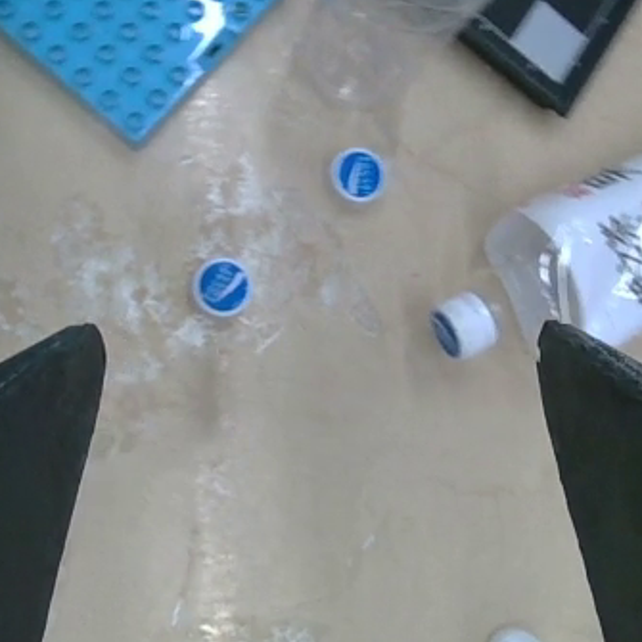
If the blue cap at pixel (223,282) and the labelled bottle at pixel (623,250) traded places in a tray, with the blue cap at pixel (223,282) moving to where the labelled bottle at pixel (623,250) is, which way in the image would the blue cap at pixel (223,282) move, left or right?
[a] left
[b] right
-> b
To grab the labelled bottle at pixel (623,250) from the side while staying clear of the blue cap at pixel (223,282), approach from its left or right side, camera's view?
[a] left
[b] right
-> b
